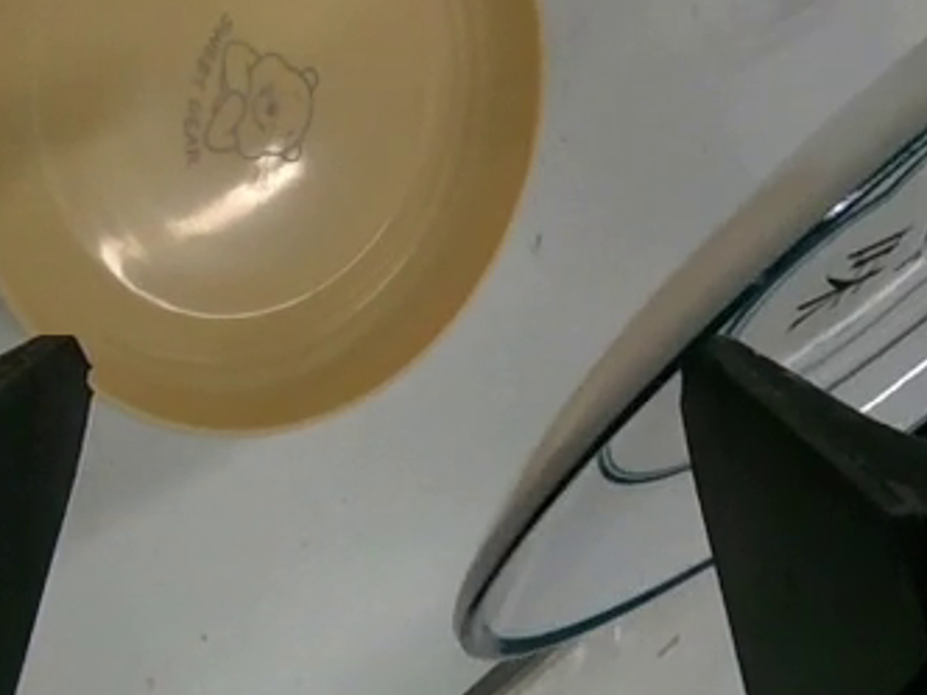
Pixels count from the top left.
Is the yellow-tan plate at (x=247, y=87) left or right of the gripper, and by how much? Answer: 45 millimetres to the left.
Along the gripper's pointing direction, would the yellow-tan plate lie beyond a 390 millimetres advance? Answer: No.
